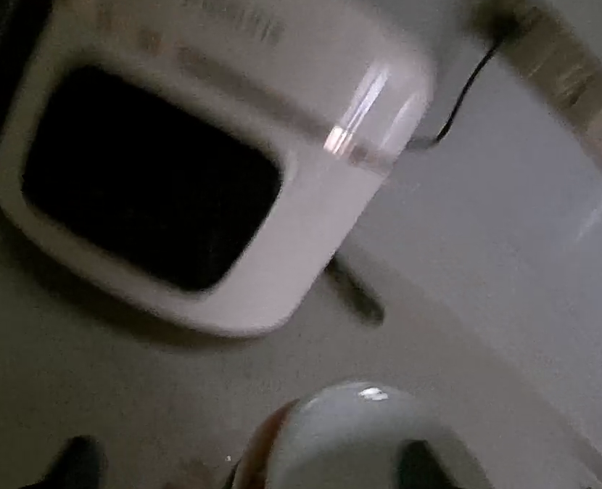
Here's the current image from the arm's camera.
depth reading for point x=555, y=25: 34.2 cm
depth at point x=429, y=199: 42.2 cm
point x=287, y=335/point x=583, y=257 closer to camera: point x=287, y=335
